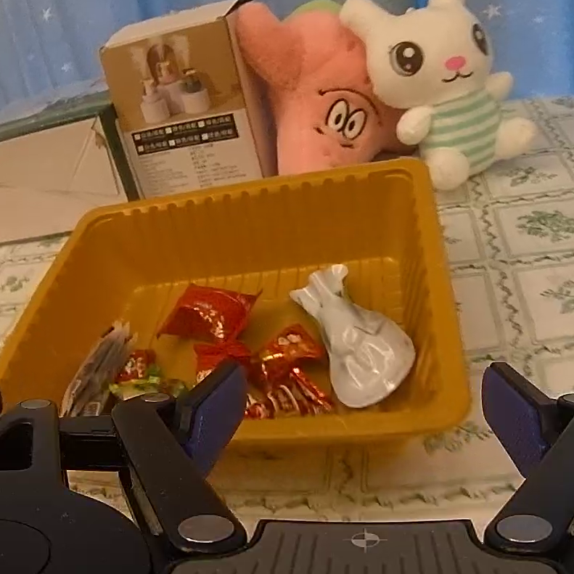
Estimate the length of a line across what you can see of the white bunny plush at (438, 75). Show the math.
Physical size ≈ 15.7 cm
Edge pixels: (408, 10), (483, 170)
Size in the image = √((483 - 408)² + (170 - 10)²) = 177 px
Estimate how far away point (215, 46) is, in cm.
44.9
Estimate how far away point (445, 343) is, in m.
0.243
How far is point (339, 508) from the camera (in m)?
0.245
